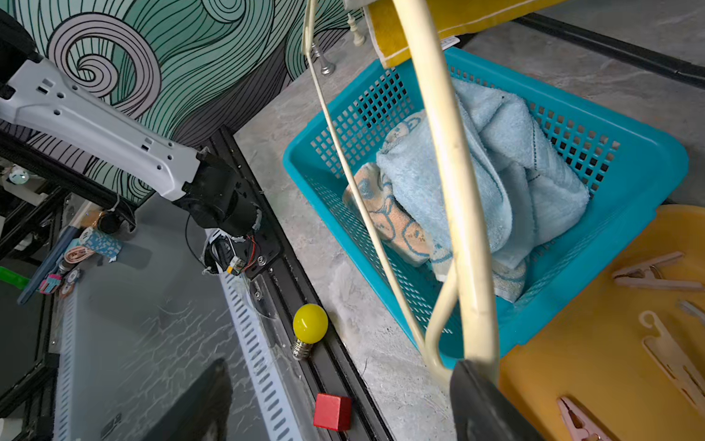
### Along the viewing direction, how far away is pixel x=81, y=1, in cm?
About 47.6 centimetres.

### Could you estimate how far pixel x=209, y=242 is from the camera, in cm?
Depth: 56.3 centimetres.

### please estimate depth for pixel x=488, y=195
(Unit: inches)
It's about 12.6 inches away.

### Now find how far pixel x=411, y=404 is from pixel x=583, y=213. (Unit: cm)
Somewhere around 26.9 centimetres.

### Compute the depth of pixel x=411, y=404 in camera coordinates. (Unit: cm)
35.7 centimetres, roughly.

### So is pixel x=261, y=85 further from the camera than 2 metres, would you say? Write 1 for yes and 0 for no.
0

